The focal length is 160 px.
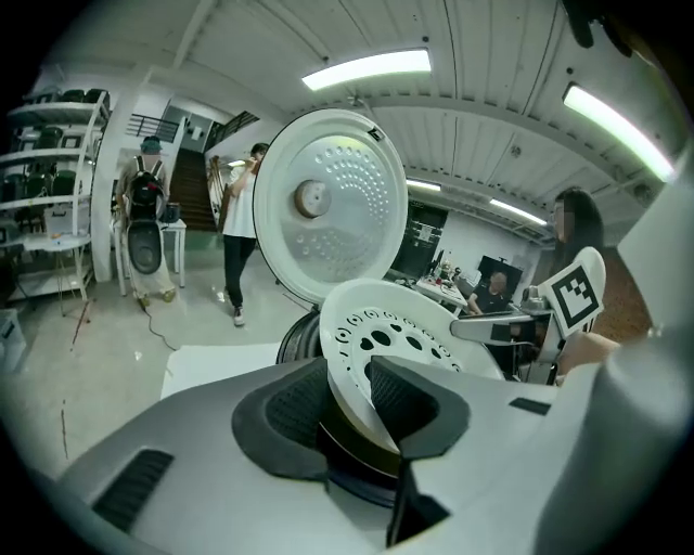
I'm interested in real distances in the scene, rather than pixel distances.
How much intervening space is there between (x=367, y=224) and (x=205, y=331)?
1.733m

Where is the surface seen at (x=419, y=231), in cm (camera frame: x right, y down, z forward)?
(205.4, -132.1, 442.8)

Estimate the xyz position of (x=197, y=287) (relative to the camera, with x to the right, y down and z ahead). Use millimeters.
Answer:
(-1919, 137, 1672)

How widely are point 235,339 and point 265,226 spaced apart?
1.568m

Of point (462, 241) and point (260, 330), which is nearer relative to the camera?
point (260, 330)

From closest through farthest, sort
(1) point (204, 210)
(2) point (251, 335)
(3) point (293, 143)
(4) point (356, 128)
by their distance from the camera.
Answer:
1. (3) point (293, 143)
2. (4) point (356, 128)
3. (2) point (251, 335)
4. (1) point (204, 210)

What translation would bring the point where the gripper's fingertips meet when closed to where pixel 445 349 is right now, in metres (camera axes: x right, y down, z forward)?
(0.125, 0.046, 0.086)

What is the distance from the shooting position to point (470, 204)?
3.187 m

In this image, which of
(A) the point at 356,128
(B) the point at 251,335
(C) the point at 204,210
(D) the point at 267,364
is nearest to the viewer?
(A) the point at 356,128

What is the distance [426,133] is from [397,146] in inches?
29.32

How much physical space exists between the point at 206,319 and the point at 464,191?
495.6 centimetres

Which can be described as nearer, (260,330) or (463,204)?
(260,330)

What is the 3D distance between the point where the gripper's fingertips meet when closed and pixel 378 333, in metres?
0.077

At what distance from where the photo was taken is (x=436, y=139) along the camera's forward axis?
1880 mm

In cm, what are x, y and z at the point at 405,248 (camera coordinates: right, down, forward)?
(169.3, -84.2, 467.6)

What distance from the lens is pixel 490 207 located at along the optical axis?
2970 millimetres

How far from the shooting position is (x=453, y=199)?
3390 mm

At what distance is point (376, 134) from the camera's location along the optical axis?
191mm

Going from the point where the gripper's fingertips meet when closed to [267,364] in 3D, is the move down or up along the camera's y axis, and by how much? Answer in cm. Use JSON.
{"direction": "down", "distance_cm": 15.3}

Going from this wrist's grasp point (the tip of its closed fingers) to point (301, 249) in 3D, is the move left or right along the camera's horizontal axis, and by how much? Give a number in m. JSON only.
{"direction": "left", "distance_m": 0.063}

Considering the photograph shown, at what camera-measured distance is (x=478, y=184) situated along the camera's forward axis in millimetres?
2514

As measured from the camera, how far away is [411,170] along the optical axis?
10.102 ft

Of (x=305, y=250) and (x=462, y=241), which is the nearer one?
(x=305, y=250)

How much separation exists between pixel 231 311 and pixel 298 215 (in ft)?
6.165

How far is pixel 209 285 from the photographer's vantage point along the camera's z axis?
1.808 meters

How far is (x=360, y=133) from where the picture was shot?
17.8cm

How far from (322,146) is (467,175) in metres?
3.744
